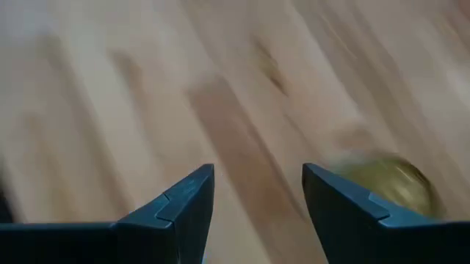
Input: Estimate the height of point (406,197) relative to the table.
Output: 3.3 cm
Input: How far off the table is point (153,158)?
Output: 0.0 cm
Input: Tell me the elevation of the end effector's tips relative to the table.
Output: 10.2 cm
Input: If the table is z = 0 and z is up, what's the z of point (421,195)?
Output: 3.3 cm
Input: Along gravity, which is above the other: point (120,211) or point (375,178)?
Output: Point (375,178)
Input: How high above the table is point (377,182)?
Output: 3.2 cm
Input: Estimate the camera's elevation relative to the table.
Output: 21.3 cm
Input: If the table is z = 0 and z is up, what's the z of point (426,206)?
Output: 3.3 cm
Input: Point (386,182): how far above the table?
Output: 3.2 cm
